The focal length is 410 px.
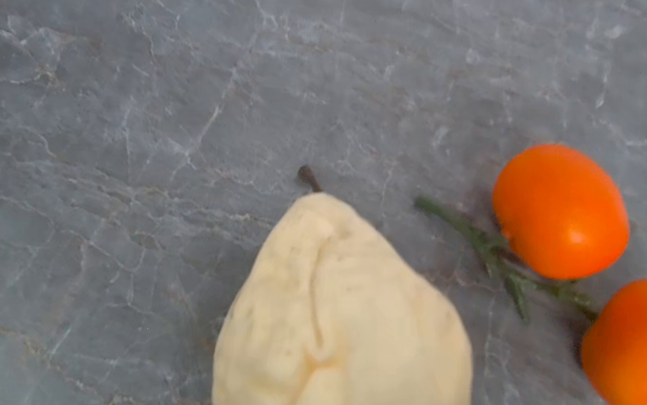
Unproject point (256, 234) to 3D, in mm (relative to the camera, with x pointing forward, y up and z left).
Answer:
(147, -12, 26)

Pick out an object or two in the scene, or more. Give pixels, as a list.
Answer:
- cream pear-shaped fruit (333, 375)

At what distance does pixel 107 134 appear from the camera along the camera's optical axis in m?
0.14

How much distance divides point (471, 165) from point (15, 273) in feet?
0.57

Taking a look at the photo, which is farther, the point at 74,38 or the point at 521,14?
the point at 521,14

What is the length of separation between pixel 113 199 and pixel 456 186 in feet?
0.43

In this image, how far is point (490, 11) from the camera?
197 millimetres

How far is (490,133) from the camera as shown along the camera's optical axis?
179 millimetres

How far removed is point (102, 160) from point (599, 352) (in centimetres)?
18.3

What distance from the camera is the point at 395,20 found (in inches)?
7.27

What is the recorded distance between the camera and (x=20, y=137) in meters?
0.14

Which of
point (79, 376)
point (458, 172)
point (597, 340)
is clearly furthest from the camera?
point (458, 172)

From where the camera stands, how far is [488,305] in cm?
15.9

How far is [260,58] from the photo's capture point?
0.17 metres

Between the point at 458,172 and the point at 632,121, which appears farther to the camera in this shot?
the point at 632,121

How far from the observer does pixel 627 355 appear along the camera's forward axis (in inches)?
5.23

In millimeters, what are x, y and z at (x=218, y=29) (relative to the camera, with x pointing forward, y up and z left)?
(165, 66, 44)

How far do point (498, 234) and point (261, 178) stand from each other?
0.09m
